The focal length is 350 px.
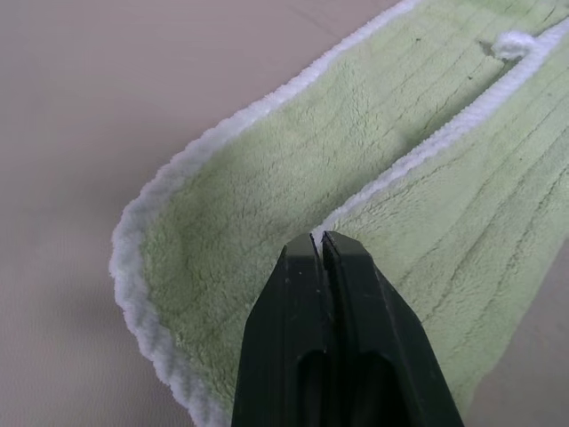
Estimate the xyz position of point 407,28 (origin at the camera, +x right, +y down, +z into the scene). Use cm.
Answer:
(6.0, -9.1, 16.9)

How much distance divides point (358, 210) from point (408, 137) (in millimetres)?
43

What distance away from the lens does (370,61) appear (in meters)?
0.15

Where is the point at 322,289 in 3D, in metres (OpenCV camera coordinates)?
(0.007, 0.015, 0.068)

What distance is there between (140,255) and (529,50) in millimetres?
190

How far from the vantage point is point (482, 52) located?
0.16 m

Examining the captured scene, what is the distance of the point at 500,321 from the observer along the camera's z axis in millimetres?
105

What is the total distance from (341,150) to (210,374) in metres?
0.08

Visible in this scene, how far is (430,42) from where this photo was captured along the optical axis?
164 millimetres

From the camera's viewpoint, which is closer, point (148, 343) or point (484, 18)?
point (148, 343)

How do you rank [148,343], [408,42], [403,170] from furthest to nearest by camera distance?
1. [408,42]
2. [403,170]
3. [148,343]

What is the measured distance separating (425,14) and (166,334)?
18.7 cm

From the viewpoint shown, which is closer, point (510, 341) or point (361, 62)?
point (510, 341)

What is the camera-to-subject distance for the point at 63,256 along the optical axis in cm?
10.9

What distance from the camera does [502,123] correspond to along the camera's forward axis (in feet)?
0.46

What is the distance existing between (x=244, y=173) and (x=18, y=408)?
0.09 meters

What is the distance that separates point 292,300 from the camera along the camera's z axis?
6.5 centimetres

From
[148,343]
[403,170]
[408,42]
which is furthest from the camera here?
[408,42]

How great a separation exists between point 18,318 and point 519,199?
0.17m

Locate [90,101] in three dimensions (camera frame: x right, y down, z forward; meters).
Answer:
(-0.080, -0.047, 0.143)

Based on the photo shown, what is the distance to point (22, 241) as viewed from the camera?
4.50 inches

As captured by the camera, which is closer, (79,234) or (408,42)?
(79,234)

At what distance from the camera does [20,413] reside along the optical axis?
9.8 centimetres
